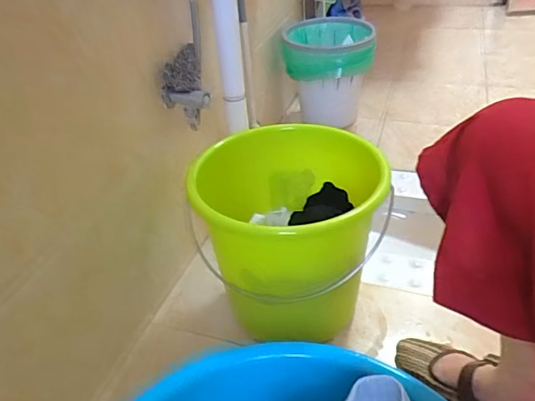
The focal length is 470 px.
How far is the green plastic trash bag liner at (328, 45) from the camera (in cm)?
130.0
